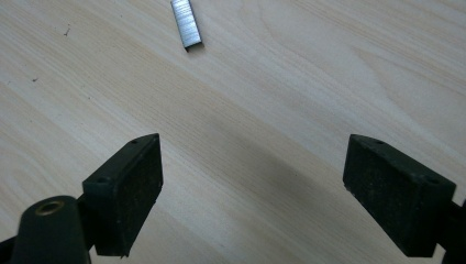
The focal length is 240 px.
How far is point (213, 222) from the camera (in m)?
0.144
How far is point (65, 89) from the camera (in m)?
0.170
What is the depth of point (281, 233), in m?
0.138
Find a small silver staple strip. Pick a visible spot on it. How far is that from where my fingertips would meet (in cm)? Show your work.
Where the fingertips would meet: pixel (251, 145), depth ≈ 11.2 cm
Small silver staple strip: pixel (185, 23), depth ≈ 15.6 cm
Ahead = object depth − fingertip depth = 15.6 − 11.2 = 4.4 cm
Right of the fingertips ≈ -4.0 cm
Down from the fingertips ≈ -7.7 cm
Straight-line distance = √(ahead² + right² + down²) = √(4.4² + (-4.0)² + (-7.7)²) = 9.7 cm
